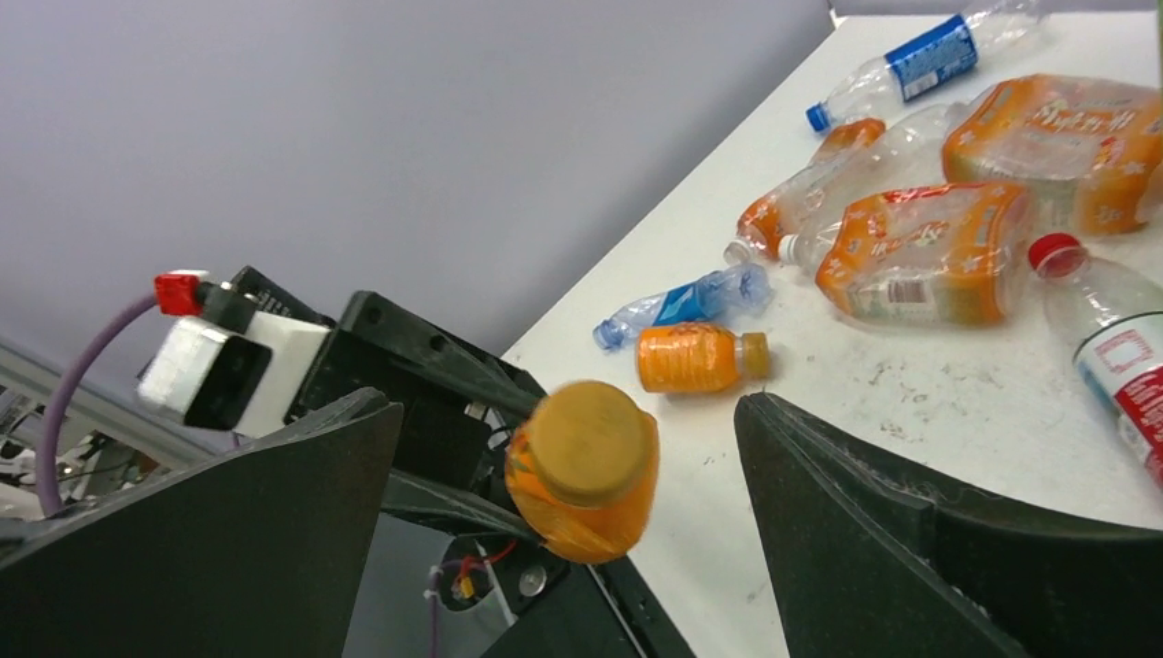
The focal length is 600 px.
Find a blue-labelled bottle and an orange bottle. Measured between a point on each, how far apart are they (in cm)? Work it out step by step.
Blue-labelled bottle: at (733, 288), depth ≈ 58.6 cm
Orange bottle: at (696, 359), depth ≈ 54.2 cm
Gap across the image ≈ 8.1 cm
Depth gap = 58.6 - 54.2 = 4.4 cm
Distance = √(gap across the image² + depth gap²) = √(8.1² + 4.4²) = 9.2 cm
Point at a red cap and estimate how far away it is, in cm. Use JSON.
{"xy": [1052, 243], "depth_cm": 42.2}
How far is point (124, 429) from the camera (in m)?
0.664
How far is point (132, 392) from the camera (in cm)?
67.5
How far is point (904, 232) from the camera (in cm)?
49.8
